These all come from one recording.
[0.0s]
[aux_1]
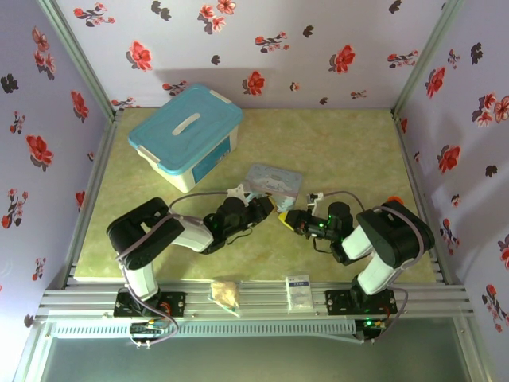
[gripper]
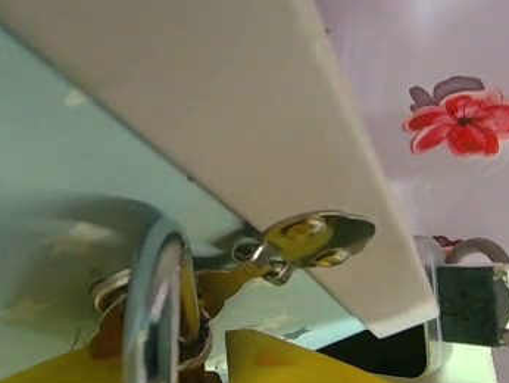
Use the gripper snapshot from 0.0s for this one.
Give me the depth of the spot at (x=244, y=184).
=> 77 millimeters
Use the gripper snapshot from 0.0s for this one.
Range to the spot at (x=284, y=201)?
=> 83 millimeters
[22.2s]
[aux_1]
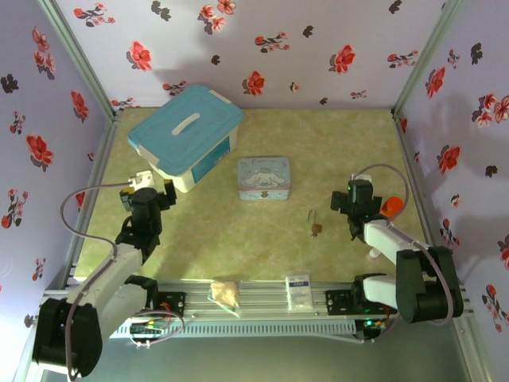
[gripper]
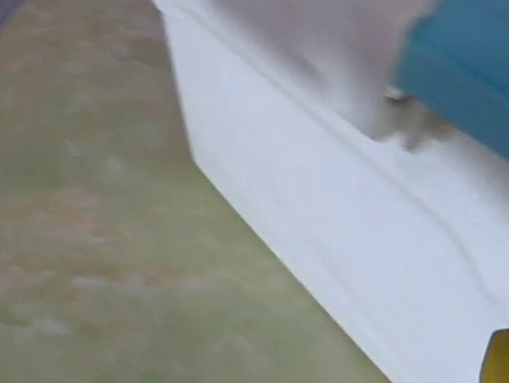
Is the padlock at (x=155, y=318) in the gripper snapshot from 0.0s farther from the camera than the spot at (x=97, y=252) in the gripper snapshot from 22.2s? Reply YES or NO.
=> NO
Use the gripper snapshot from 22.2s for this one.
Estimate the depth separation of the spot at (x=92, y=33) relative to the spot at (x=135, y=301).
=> 123 millimeters
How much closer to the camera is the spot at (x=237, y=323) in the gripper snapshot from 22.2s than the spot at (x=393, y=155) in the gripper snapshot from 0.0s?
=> 390 millimeters
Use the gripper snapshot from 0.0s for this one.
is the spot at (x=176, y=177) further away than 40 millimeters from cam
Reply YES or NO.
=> YES
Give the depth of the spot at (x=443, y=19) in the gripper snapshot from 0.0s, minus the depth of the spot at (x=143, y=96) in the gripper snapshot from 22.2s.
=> 292 millimeters
